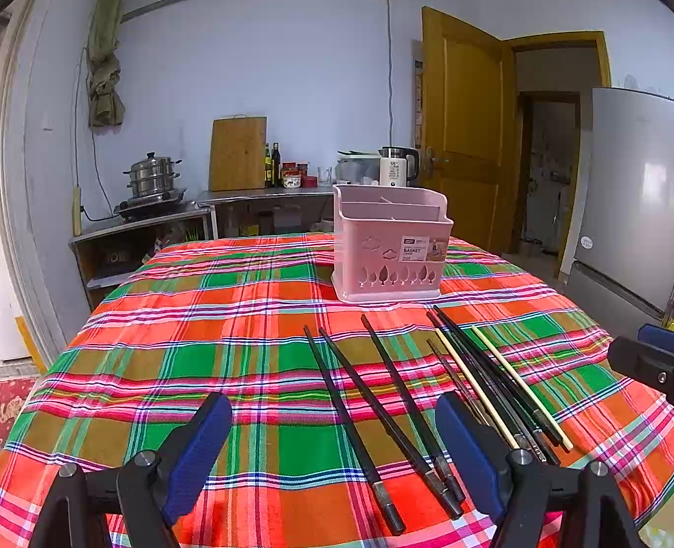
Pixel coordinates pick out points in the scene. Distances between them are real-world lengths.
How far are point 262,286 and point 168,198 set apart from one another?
1087mm

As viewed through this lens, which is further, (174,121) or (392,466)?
(174,121)

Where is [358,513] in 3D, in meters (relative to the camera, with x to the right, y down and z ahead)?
(0.013, 0.138, 0.134)

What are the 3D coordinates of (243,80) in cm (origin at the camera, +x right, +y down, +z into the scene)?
(-53.8, -117.0, 146.2)

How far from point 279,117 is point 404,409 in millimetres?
1791

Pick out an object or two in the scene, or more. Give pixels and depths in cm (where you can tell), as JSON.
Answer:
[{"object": "fridge", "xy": [642, 200]}, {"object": "steamer pot", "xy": [152, 176], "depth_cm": 121.5}, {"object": "pink utensil basket", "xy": [390, 244], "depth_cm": 36.5}, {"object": "table", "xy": [167, 362], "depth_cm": 25.8}]

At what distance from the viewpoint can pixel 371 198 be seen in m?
0.429

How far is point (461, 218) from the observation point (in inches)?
71.73

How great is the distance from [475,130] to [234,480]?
2.047 meters

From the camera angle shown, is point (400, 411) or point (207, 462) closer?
point (207, 462)

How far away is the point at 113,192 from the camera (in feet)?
4.613

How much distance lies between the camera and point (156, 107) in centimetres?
133.3

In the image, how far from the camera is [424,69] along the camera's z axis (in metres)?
1.414

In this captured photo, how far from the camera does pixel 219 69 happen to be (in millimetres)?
1386

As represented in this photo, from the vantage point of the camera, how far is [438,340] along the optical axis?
308 mm

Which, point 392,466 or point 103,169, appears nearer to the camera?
point 392,466

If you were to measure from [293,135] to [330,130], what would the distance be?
0.229 meters

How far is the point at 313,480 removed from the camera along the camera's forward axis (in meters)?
0.157
